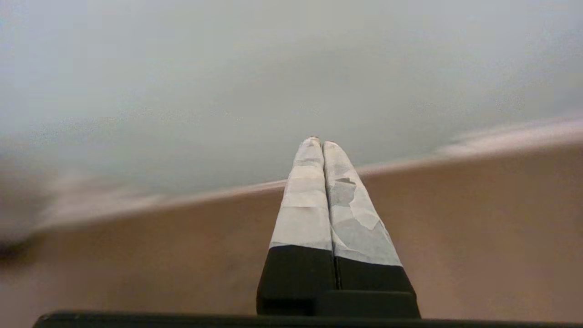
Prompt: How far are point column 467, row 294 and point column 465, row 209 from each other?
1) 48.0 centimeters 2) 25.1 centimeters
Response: 2

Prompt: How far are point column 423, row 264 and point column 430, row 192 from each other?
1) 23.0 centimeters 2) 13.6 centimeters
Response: 1

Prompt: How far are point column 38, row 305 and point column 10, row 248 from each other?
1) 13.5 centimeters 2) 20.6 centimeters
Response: 2

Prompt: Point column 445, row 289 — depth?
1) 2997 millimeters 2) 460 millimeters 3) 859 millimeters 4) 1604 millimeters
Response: 3

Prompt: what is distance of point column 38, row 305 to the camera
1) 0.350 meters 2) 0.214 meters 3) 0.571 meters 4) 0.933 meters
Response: 4

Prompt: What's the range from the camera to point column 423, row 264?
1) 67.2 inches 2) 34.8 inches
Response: 2

